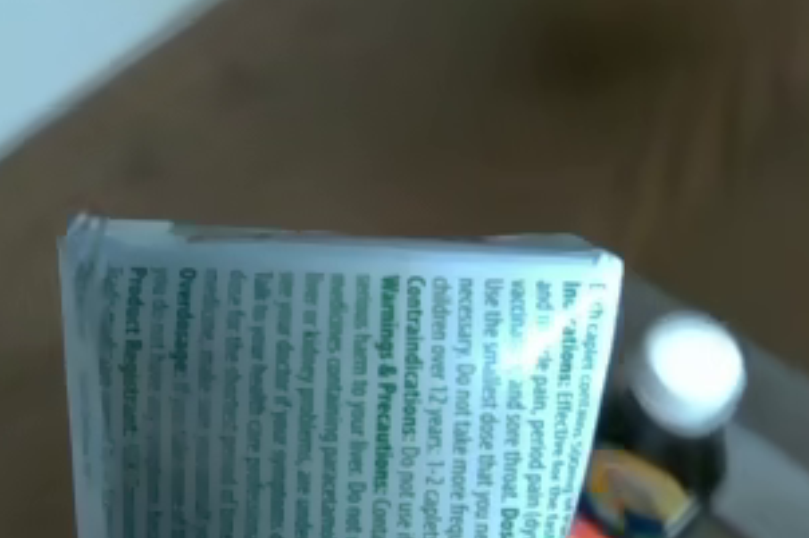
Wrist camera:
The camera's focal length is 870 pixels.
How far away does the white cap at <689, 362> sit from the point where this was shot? 26.7 centimeters
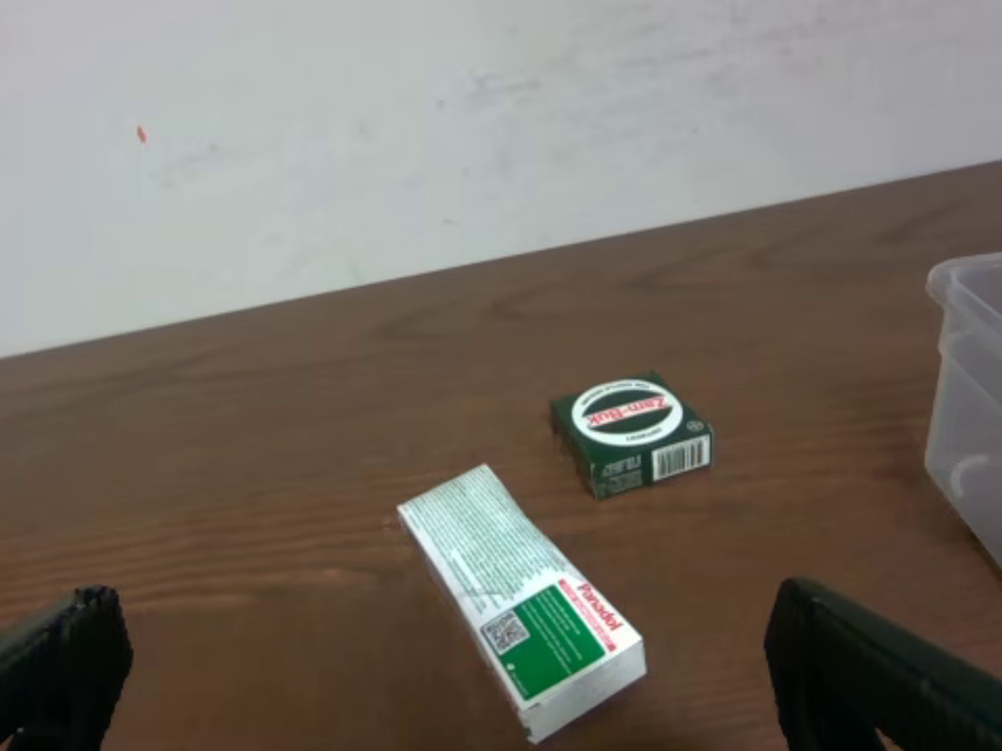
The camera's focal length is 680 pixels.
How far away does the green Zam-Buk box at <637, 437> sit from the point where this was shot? 33.5 centimeters
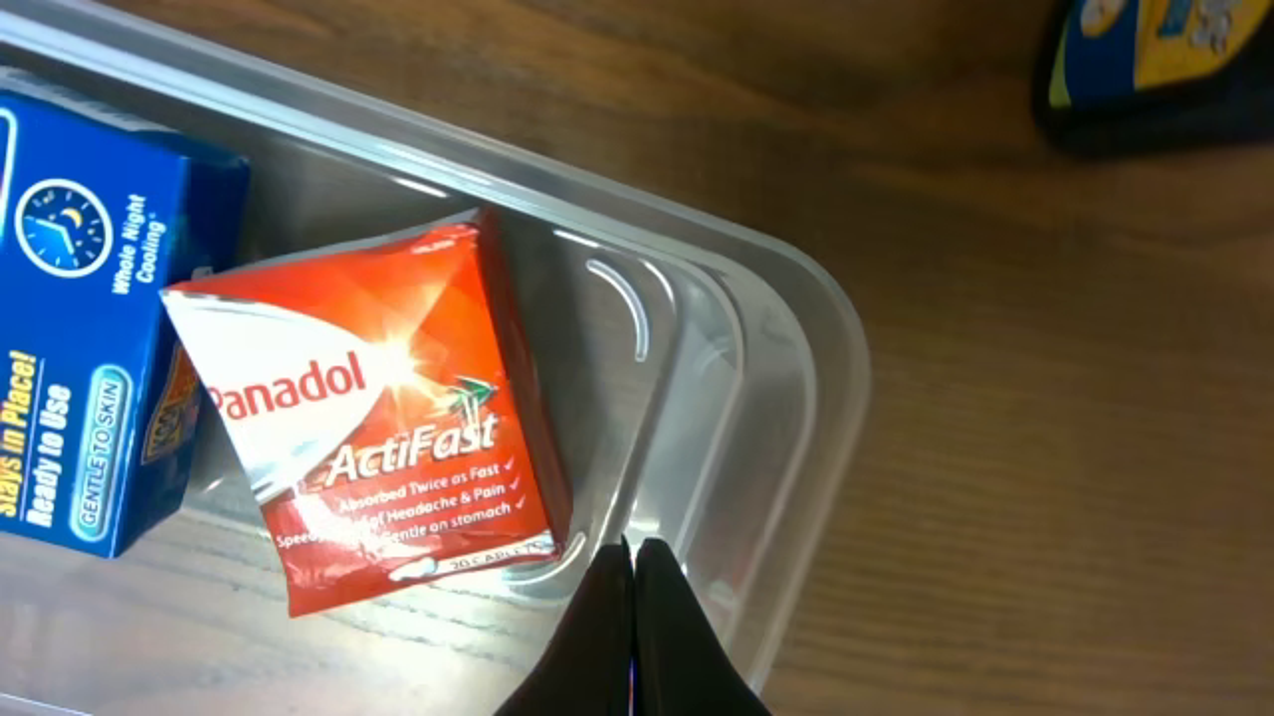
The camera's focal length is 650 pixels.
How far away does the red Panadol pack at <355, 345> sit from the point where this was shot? 14.5 centimeters
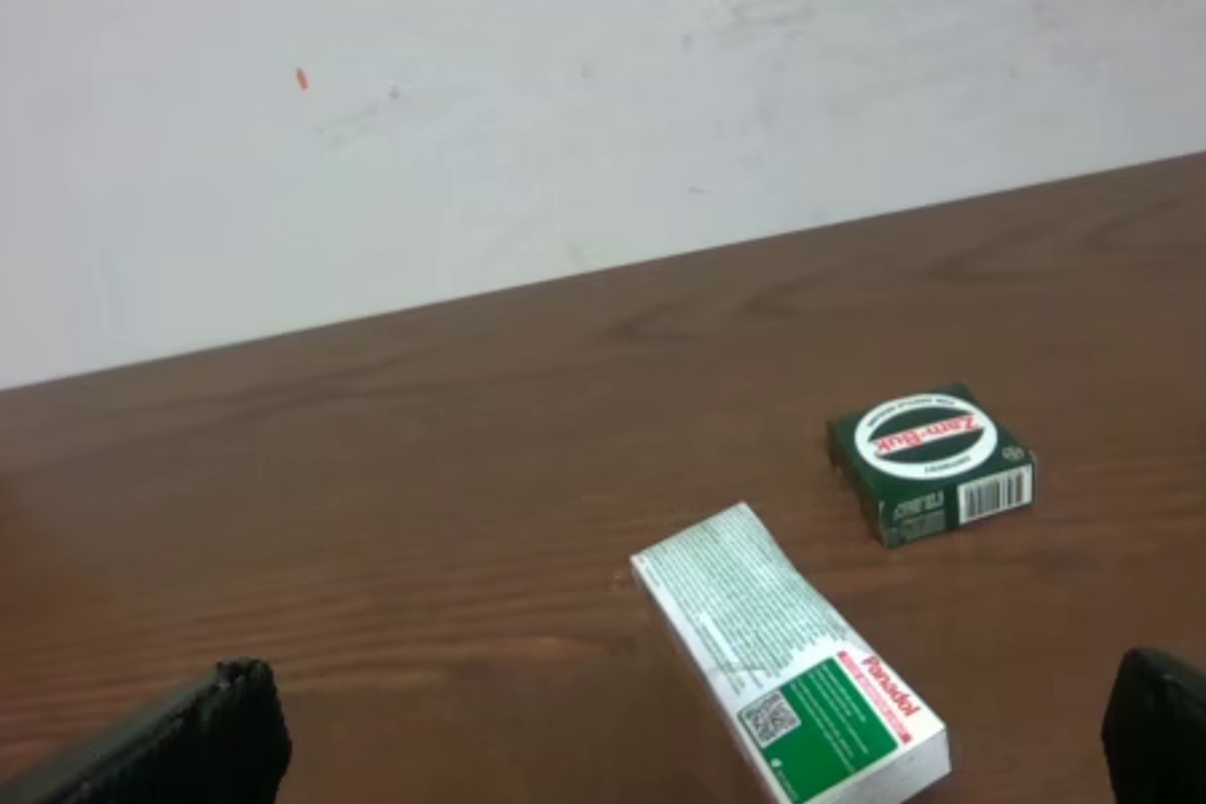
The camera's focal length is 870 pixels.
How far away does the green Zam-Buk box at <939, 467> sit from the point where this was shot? 33.5 centimeters
